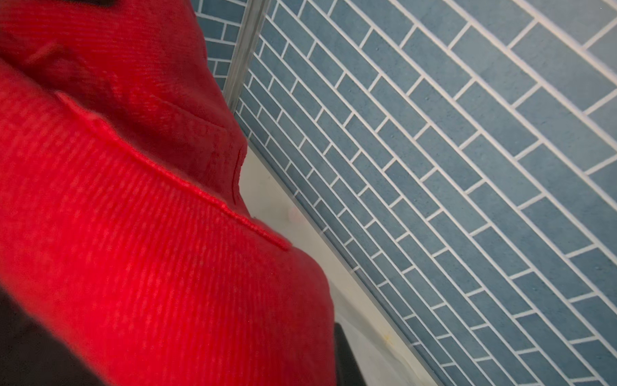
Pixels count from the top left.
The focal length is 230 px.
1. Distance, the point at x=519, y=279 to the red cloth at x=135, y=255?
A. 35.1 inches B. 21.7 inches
B.
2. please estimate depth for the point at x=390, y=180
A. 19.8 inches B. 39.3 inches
A.
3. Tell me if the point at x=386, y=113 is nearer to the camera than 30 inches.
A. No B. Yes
B.
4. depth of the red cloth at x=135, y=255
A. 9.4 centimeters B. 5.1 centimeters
B.
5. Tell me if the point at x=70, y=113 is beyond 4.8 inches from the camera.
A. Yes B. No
B.
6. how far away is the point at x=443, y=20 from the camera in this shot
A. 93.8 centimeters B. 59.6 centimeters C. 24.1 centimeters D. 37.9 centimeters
D.
